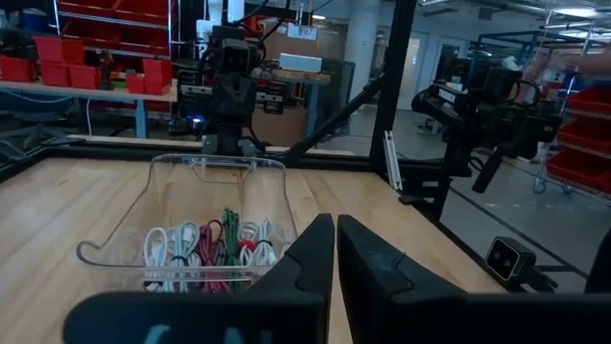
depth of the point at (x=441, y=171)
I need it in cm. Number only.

85.7

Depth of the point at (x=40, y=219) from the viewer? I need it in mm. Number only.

450

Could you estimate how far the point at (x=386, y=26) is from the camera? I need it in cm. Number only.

407.4

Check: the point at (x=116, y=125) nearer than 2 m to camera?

no

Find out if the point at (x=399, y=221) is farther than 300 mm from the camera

yes

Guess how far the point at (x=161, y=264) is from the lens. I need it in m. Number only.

0.351

